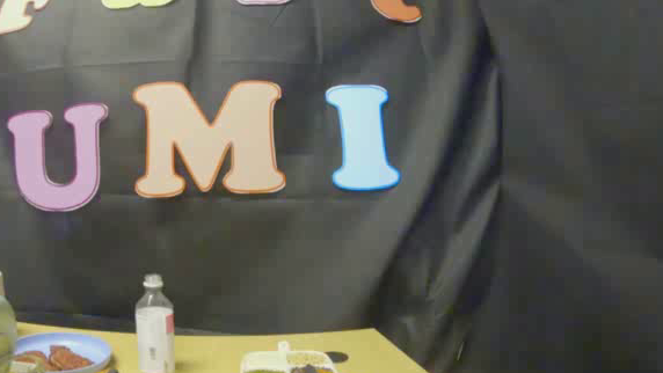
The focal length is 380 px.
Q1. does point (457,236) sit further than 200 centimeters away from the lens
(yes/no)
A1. no

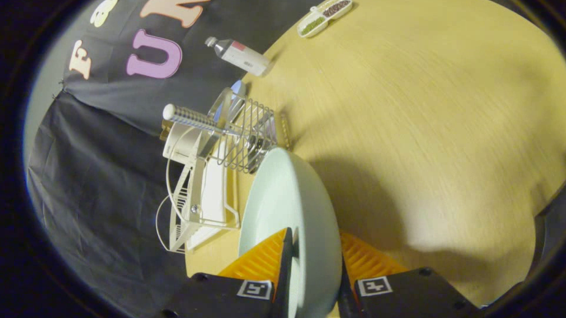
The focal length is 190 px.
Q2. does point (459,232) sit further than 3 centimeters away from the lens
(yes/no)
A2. yes

